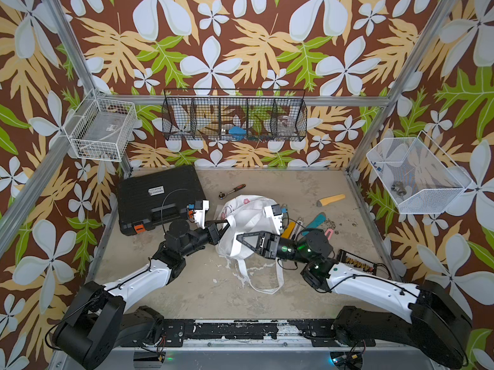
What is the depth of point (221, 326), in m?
0.777
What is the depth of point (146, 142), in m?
1.121
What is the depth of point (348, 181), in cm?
121.7
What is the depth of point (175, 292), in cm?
84.7
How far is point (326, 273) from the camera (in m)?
0.585
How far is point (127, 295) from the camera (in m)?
0.469
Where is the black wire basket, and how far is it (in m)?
(194, 120), 1.005 m
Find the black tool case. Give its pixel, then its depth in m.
(155, 198), 1.027 m
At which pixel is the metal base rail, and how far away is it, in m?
(194, 333), 0.768 m
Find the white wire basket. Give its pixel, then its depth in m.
(100, 128), 0.862 m
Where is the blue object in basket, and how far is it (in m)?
(236, 131), 0.946 m
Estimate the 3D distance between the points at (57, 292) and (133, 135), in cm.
70.6
